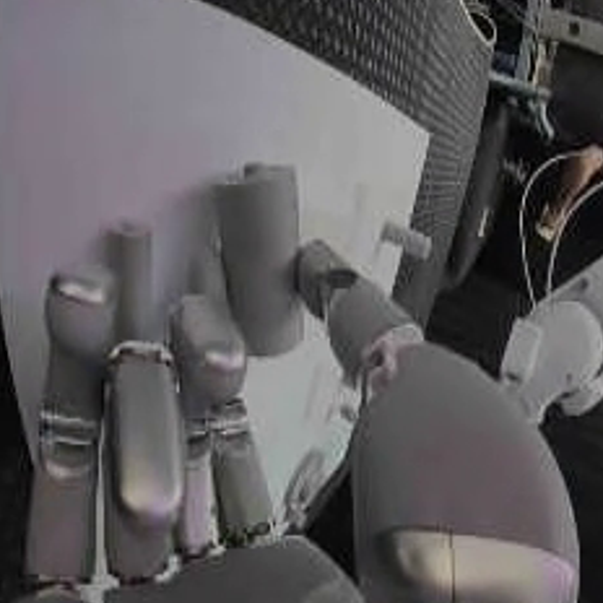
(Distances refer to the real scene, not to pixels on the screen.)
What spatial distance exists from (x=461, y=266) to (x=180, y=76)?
1482 mm

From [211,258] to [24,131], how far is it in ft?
0.30

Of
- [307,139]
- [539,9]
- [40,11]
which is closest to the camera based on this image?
[40,11]

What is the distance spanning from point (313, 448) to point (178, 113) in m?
0.31

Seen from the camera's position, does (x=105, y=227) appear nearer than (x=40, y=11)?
No

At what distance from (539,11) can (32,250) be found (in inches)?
52.93

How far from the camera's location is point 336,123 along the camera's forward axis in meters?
0.21

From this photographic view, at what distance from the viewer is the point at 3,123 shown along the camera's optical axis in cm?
7.1

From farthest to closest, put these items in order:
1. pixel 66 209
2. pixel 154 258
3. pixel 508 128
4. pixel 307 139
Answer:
pixel 508 128
pixel 307 139
pixel 154 258
pixel 66 209

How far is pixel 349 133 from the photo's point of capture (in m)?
0.22

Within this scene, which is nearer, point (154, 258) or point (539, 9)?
point (154, 258)

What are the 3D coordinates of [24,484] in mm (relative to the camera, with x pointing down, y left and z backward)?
(57, 111, -104)

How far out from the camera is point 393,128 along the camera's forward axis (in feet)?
0.92

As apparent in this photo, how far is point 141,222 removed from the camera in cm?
11.9

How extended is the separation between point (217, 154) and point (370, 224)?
17.5 cm

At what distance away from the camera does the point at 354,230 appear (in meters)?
0.27

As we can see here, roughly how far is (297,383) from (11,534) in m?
0.21

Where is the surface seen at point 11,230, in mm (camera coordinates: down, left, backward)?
(-19, 85, -81)

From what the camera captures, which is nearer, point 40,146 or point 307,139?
point 40,146

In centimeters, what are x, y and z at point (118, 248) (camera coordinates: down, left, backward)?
(-1.6, 6.3, -11.1)

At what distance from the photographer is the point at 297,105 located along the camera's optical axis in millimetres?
173

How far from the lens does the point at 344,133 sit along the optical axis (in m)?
0.22

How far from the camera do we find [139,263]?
0.11 metres
